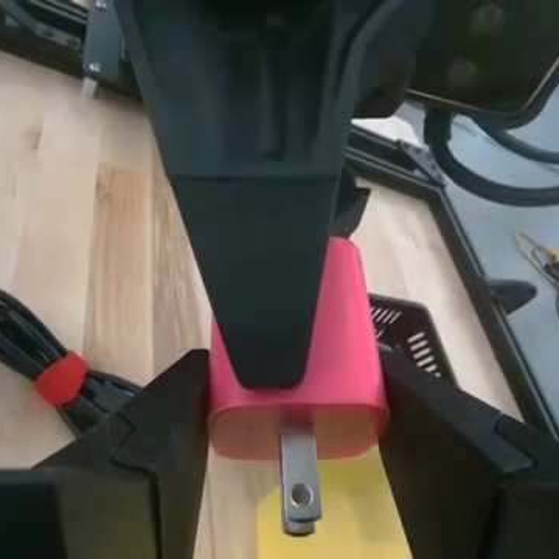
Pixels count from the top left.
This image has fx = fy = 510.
Side offset from my fingertips to the pink plug-in charger block located at (x=337, y=398)? Use a full sentence.
The side offset from the fingertips to the pink plug-in charger block located at (x=337, y=398) works out to 0.5 centimetres right.
I want to know the distance between the gripper fingertips and the metal prong located at (x=298, y=457). Use a full sentence.
From the fingertips, the distance to the metal prong located at (x=298, y=457) comes to 2.4 centimetres.
